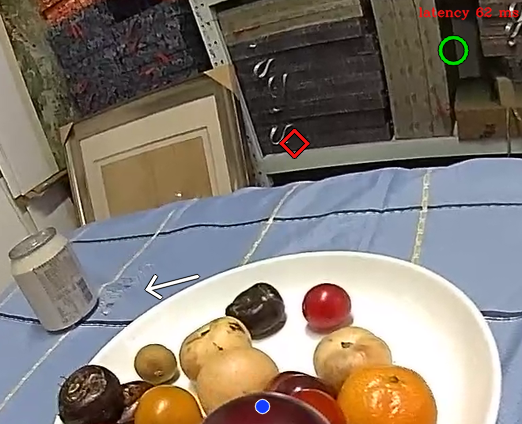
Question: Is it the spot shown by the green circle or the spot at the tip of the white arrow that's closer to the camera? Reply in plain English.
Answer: Should be the spot at the tip of the white arrow.

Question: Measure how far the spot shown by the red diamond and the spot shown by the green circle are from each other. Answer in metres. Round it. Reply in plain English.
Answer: It comes to 0.5 m.

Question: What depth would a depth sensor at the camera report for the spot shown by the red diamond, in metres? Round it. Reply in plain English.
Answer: Close to 1.4 m.

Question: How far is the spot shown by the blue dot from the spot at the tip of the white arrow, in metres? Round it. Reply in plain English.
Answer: Close to 0.4 m.

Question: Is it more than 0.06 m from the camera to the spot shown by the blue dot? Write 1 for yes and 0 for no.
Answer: 1

